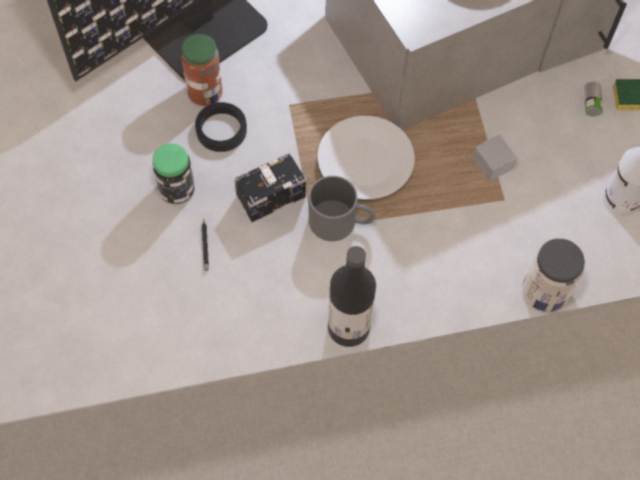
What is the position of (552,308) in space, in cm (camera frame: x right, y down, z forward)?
(41.4, 12.2, 189.7)

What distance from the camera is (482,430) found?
8.478 ft

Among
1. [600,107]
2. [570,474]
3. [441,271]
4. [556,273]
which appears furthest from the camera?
[570,474]

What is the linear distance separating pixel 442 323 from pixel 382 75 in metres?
0.49

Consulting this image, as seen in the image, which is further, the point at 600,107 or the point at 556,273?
the point at 600,107

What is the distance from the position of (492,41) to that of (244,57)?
1.673ft

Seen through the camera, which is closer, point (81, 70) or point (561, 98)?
point (81, 70)

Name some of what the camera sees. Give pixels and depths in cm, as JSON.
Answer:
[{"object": "pencil", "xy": [205, 246], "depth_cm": 195.7}]

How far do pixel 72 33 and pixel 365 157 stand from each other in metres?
0.59

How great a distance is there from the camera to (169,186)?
193.8 cm

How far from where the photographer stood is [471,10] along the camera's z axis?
1.89m

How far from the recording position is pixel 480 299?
75.88 inches

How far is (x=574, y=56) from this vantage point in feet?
7.04

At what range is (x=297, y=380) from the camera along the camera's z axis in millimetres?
2634

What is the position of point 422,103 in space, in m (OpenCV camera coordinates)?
(0.195, -0.260, 2.030)

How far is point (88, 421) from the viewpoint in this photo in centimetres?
258.1

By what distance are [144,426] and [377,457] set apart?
0.57 meters

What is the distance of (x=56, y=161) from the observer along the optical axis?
2042 mm
